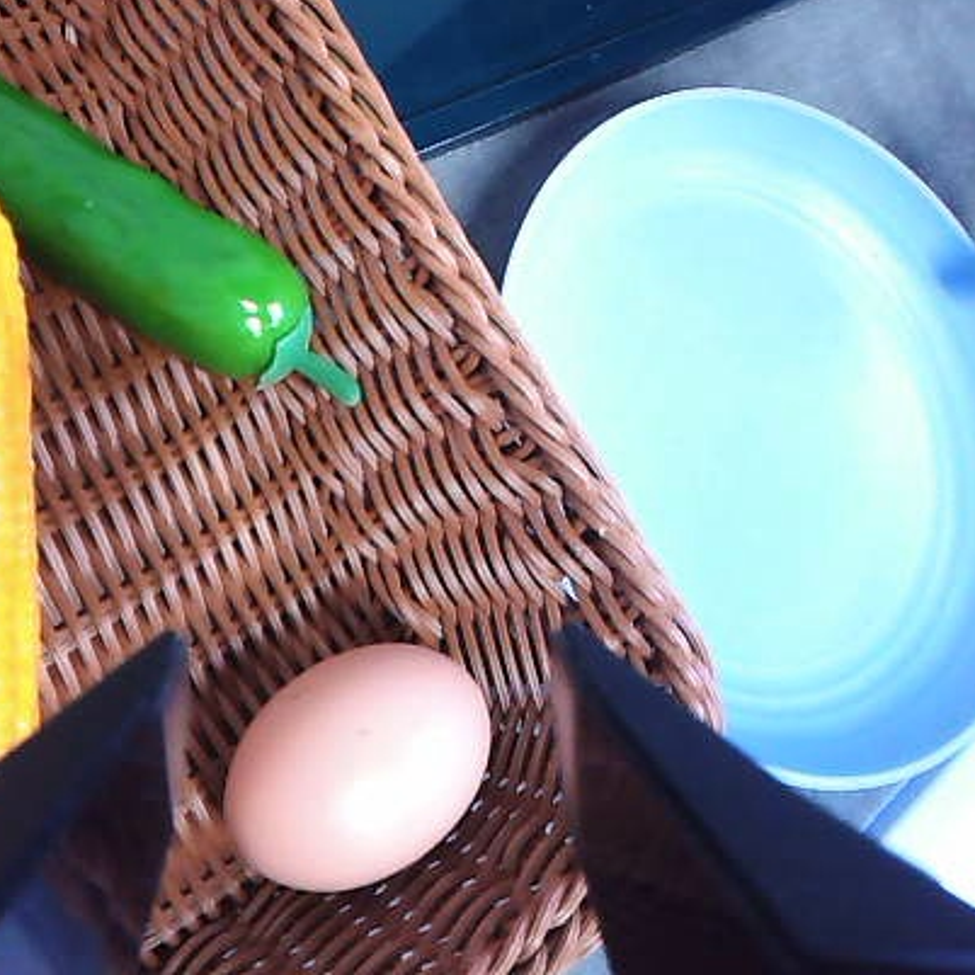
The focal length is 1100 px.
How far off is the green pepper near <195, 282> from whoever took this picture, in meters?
0.233 m
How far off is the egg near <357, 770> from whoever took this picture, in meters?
0.215 m
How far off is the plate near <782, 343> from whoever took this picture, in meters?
0.351 m
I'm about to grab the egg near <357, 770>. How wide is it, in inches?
2.3 in
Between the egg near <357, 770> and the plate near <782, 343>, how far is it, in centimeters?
20.9 cm
